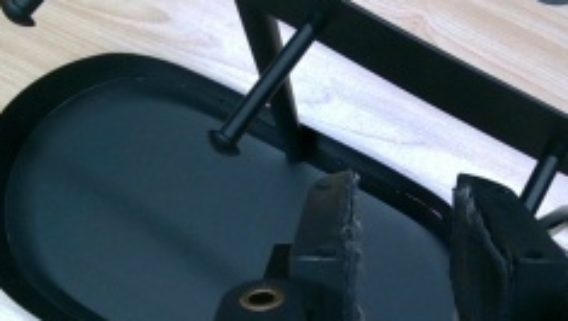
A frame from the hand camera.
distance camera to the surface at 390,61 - 12.9cm
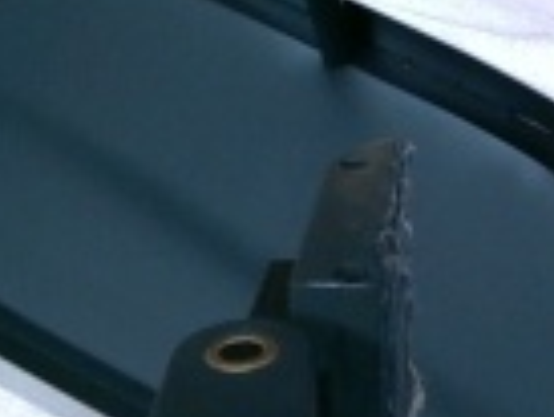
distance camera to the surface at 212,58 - 33.1cm
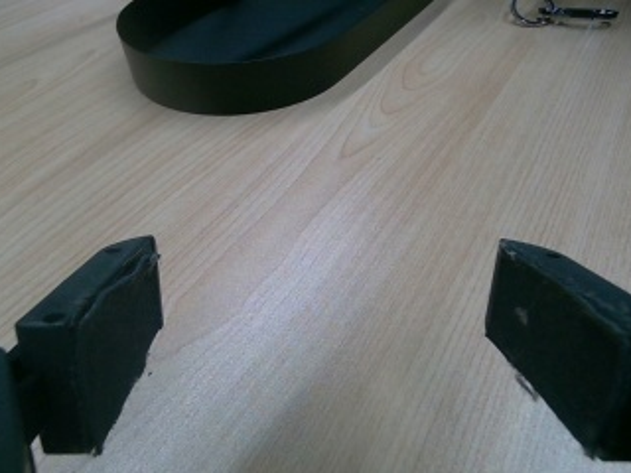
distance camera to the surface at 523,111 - 24.0cm
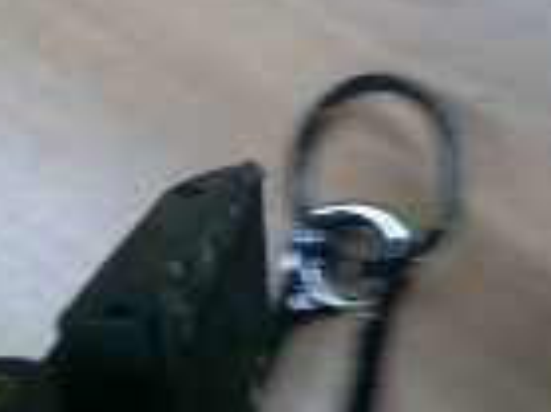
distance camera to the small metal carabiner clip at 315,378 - 13.3cm
